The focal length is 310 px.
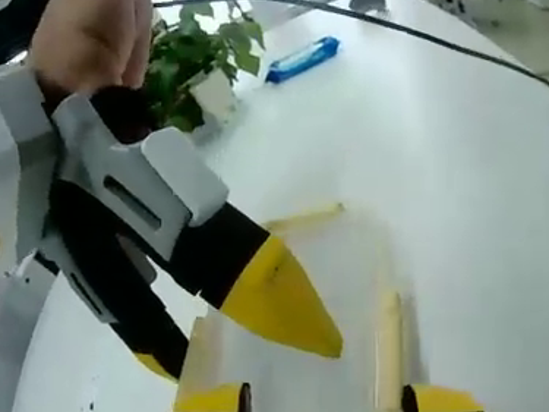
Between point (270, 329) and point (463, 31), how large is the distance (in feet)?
1.929

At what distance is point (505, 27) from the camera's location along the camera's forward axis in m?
1.897

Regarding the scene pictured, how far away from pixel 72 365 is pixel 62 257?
1.364 ft

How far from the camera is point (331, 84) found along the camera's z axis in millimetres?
496

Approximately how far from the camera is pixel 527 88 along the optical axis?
244mm

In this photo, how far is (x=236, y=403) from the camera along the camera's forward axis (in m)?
0.087

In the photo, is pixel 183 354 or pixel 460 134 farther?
pixel 460 134

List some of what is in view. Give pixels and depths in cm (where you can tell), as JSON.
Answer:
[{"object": "black cable", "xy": [458, 44]}, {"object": "clear plastic container", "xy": [321, 396]}, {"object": "potted plant", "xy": [193, 49], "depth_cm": 52.3}, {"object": "blue packet", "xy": [296, 54], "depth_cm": 67.4}, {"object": "white table", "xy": [533, 227], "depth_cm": 15.6}]

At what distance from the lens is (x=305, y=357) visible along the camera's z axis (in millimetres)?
194

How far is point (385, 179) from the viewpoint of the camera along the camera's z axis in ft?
0.884

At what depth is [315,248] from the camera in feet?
0.851

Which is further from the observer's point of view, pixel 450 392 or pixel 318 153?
pixel 318 153

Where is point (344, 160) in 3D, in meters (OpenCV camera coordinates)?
(0.073, -0.049, 0.323)

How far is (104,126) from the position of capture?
0.297 feet

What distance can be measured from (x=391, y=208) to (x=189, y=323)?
21.7cm

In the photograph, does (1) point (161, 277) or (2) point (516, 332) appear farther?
(1) point (161, 277)

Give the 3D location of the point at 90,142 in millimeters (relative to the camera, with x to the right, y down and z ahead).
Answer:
(-63, -23, 91)

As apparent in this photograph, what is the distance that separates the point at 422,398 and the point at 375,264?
140 mm
